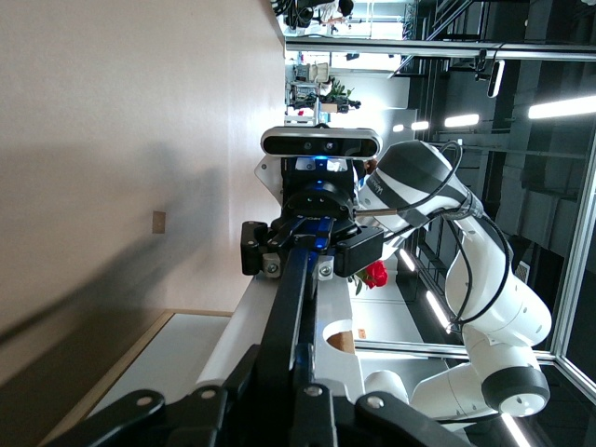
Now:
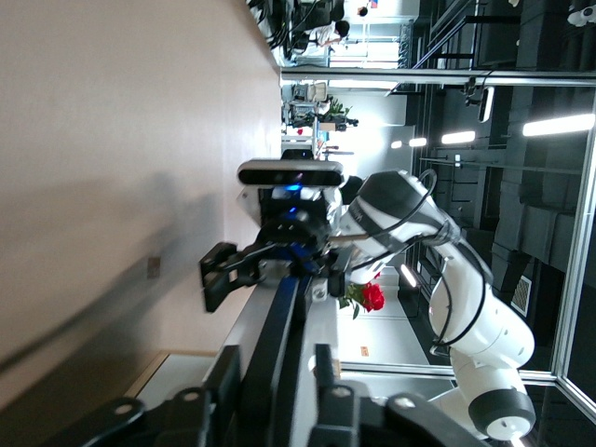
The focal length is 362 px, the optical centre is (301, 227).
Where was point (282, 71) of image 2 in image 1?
[287, 41]
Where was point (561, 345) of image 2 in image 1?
[561, 326]
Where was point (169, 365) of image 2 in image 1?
[173, 323]
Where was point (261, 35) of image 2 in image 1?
[266, 1]
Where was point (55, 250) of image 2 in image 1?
[57, 188]
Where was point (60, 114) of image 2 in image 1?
[59, 38]
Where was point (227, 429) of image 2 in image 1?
on the gripper
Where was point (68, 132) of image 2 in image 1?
[69, 61]
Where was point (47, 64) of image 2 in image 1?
out of view
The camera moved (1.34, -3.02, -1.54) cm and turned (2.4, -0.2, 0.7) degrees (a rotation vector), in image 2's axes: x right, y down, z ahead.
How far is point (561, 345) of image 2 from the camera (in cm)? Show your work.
Match in image 1: (561, 326)
Lens distortion: small
Corrected for the turn = (561, 326) rotated by (-2.4, 0.2, -0.7) degrees = (567, 340)
Shift in x = 567 - 561 = 6 px, too small to triangulate
Depth ≈ 150.6 cm
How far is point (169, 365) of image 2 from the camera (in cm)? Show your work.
Match in image 1: (173, 323)
Lens distortion: small
Corrected for the turn = (173, 323) rotated by (-2.4, 0.2, -0.7) degrees = (174, 341)
Shift in y = 341 - 365 = -24 px
Pixels from centre = 341 - 227 = 114 px
Depth = (focal length × move down - pixels from centre × move ahead) / shift = (362 × (-3.02) - 114 × (-1.54)) / (-24) = (-1093.24 - (-175.56)) / (-24) = -917.68 / (-24) = 38.2 cm
